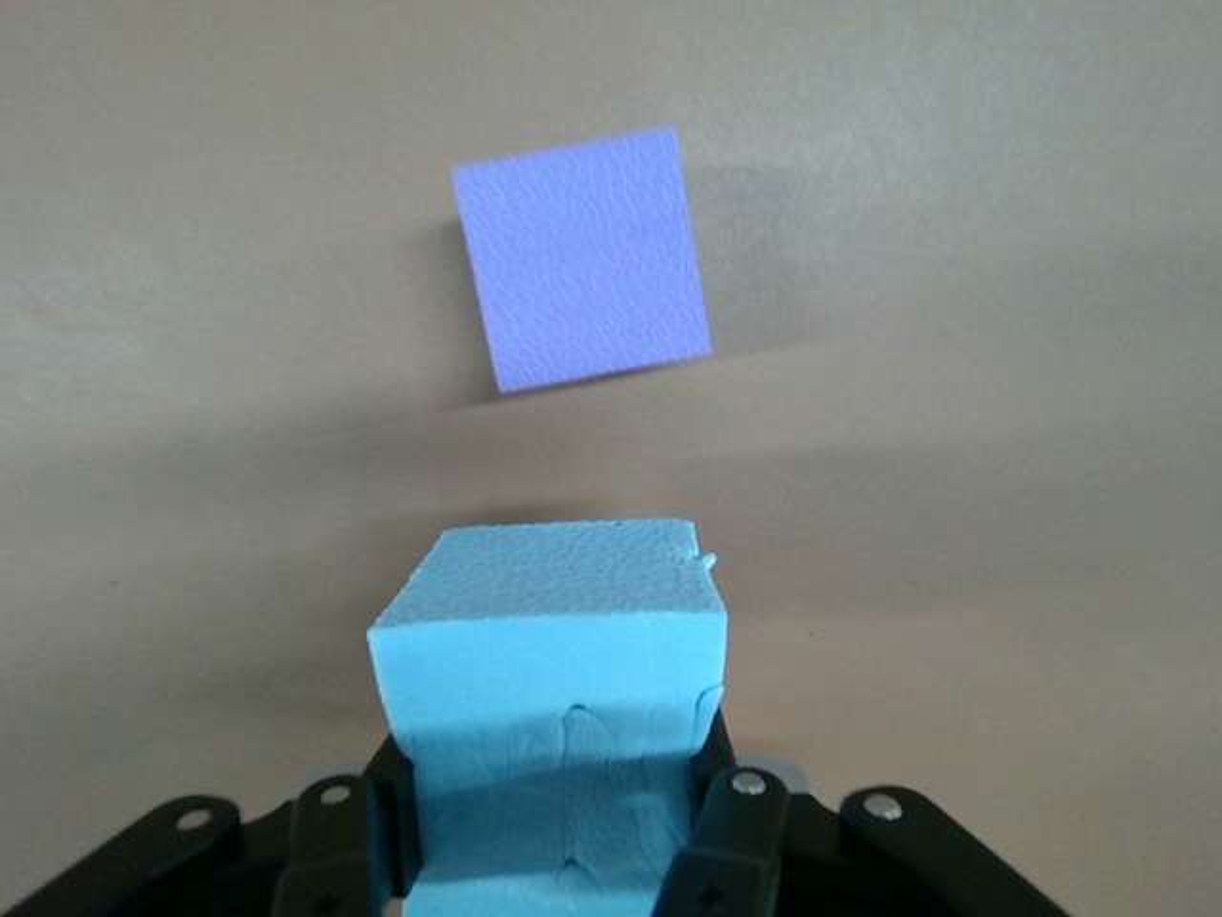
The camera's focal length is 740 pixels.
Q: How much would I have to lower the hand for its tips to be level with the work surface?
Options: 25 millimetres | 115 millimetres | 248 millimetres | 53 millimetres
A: 115 millimetres
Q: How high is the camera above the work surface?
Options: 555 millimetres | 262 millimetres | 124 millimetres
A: 262 millimetres
